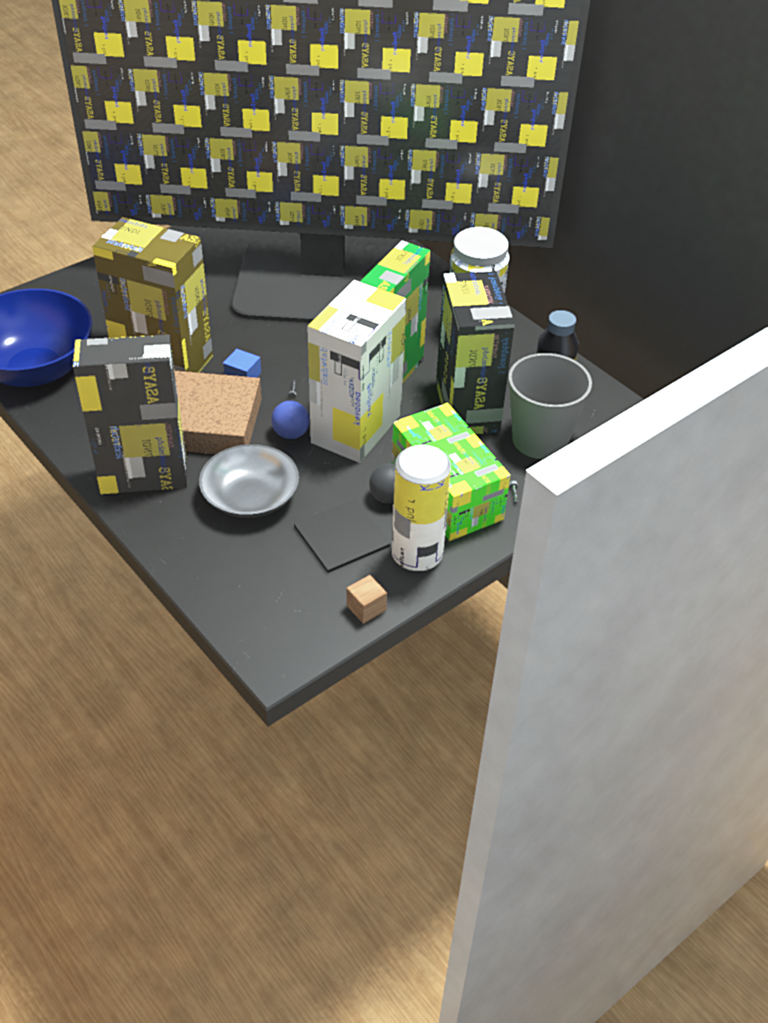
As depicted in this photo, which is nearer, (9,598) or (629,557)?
(629,557)

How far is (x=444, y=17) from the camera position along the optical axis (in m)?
1.254

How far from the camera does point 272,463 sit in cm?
126.8

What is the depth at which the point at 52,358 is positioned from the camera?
55.06 inches

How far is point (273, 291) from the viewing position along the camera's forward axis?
149.3 cm

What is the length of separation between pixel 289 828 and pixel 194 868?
14.3 cm

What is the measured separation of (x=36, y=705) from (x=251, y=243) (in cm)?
78.9

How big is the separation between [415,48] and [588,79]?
0.203m

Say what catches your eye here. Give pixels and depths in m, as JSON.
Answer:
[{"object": "box", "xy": [131, 413], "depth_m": 1.171}]

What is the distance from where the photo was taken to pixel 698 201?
4.179 feet

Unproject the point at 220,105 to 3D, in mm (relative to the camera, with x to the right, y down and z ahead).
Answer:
(-190, -473, 1345)

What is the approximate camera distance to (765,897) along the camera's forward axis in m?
1.605

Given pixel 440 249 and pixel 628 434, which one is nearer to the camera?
pixel 628 434

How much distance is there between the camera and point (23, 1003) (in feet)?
4.861

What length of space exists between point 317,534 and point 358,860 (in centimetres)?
63.0

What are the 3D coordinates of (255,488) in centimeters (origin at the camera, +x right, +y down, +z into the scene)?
(-13.9, -2.5, 125.5)

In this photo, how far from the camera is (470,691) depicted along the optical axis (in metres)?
1.831
